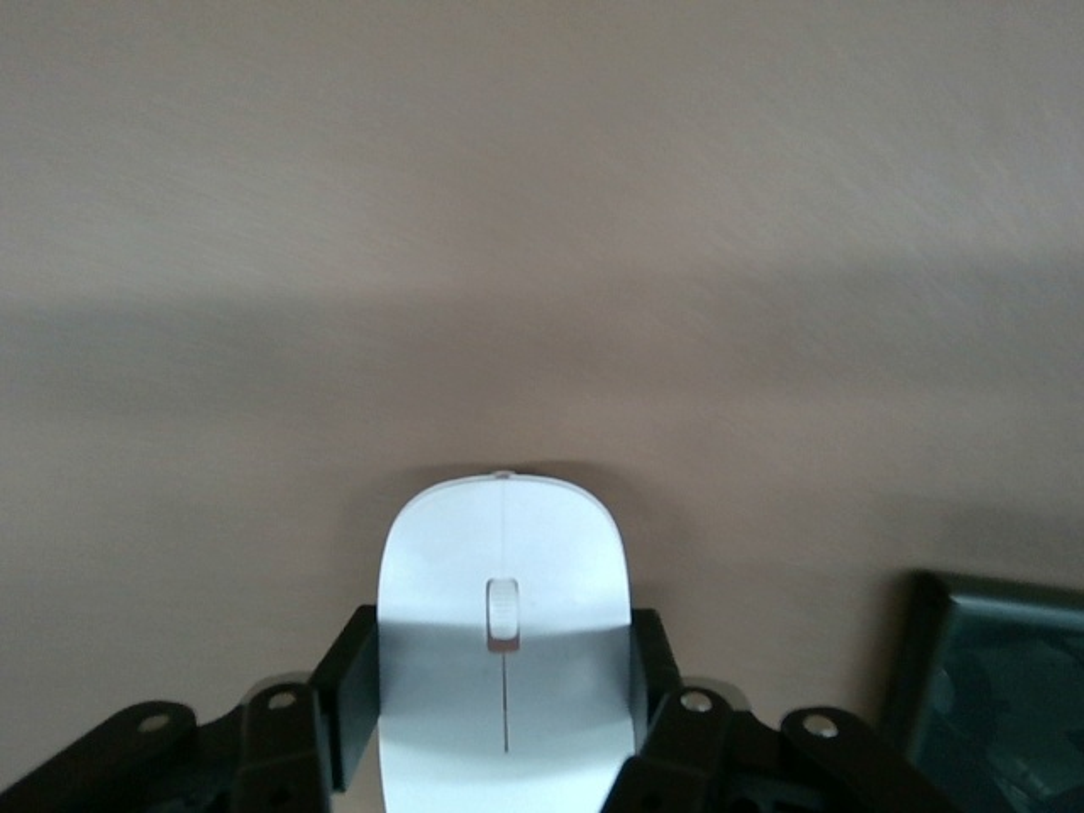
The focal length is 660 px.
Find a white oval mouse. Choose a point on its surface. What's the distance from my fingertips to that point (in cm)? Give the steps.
Where the fingertips would meet: pixel (506, 662), depth ~ 16.4 cm
White oval mouse: pixel (502, 602), depth ~ 14.2 cm
Ahead = object depth - fingertip depth = 14.2 - 16.4 = -2.2 cm
Right of the fingertips ~ 0.1 cm
Down from the fingertips ~ -2.1 cm
Distance = sqrt(ahead**2 + right**2 + down**2) = sqrt((-2.2)**2 + 0.1**2 + (-2.1)**2) = 3.0 cm
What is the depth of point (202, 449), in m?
0.171
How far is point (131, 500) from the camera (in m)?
0.175
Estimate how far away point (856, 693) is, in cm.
17.7
